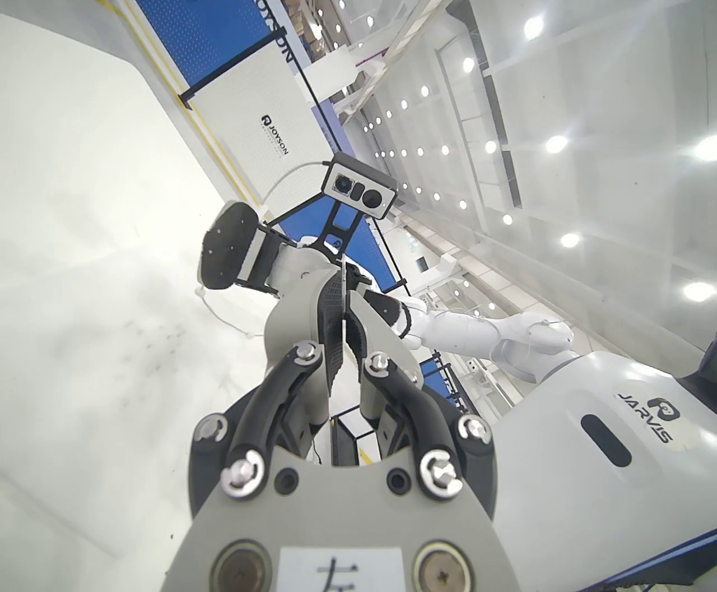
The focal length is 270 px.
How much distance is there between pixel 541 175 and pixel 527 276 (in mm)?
2842

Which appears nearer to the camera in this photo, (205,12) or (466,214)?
(205,12)

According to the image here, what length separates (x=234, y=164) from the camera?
2.822 m

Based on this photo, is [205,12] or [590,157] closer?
[205,12]

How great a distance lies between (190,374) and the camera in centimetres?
31.9

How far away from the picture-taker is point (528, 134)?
6156 millimetres

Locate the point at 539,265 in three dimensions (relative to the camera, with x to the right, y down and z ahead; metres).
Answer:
(5.450, -0.901, 7.460)

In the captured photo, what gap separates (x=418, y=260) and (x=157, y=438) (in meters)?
9.153

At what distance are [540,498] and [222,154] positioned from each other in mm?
3403

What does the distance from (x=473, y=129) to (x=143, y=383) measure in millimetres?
9425

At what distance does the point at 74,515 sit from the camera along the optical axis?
16.0cm

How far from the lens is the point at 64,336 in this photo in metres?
0.205

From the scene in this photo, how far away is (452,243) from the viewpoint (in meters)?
9.224

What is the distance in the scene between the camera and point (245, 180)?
115.17 inches

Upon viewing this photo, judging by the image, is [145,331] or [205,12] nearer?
[145,331]

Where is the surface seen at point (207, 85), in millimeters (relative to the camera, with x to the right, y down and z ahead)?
(-1344, -2012, 2422)

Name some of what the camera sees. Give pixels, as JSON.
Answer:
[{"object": "key", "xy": [344, 288]}]

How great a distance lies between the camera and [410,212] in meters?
10.284
